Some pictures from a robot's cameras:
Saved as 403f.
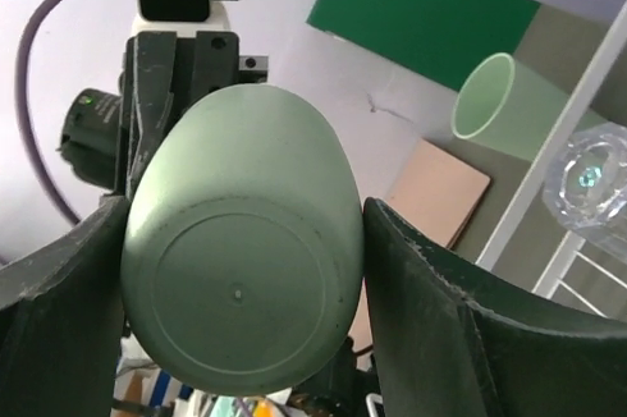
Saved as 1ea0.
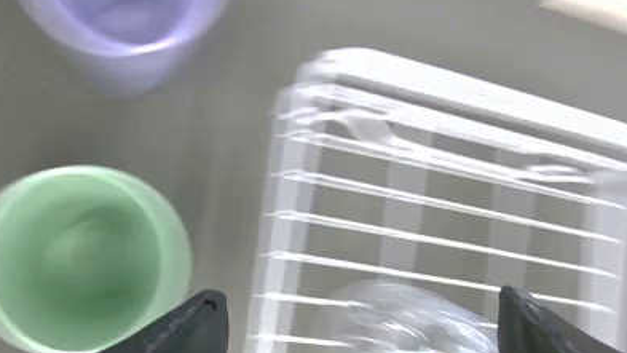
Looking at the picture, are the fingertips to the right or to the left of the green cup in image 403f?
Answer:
left
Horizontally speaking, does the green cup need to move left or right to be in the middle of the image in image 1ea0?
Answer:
right
